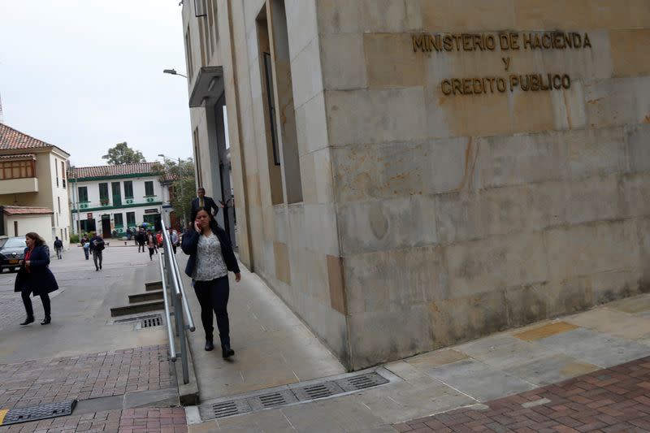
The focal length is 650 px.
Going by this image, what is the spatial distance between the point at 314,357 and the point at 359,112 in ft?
9.16

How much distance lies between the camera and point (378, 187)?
23.0 ft

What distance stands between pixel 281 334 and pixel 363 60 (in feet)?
11.9

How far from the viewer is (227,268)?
7.55 m

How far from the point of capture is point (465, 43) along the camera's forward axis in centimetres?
749

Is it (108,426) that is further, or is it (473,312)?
(473,312)

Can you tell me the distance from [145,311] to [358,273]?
21.5 feet

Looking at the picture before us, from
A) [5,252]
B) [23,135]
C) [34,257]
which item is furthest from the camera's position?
[23,135]

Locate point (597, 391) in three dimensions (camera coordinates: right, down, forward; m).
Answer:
(2.25, 1.44, 5.36)

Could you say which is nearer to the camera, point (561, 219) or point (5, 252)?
point (561, 219)

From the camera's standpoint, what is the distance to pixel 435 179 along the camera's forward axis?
7.27 m

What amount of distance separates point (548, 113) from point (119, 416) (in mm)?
5791

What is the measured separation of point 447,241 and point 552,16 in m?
3.10

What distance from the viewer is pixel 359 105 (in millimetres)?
7000

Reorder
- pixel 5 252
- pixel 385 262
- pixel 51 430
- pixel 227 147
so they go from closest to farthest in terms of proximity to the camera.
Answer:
pixel 51 430 < pixel 385 262 < pixel 227 147 < pixel 5 252

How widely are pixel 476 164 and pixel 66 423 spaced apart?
197 inches

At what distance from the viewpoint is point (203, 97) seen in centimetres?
1783

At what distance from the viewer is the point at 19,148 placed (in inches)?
2048

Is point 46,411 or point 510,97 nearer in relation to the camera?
point 46,411

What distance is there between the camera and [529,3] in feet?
25.6

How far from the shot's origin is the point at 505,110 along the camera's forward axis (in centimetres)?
761

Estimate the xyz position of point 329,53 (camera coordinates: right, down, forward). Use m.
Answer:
(0.05, -1.75, 6.93)

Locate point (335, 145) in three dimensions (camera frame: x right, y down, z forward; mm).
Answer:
(108, -759, 6883)
